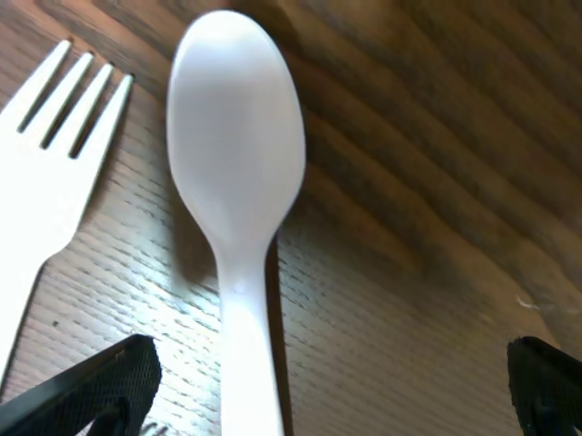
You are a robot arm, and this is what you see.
- If the end effector should aim straight at the white spoon, what in-plane move is needed?
- 0.9 in left and 1.9 in up
- What advance is still needed to bring the fingertips level with the white spoon?
- about 1.0 in
- how much do we translate the arm in the plane at right angles to the fingers to target the fork
- 3.0 in left and 1.4 in up
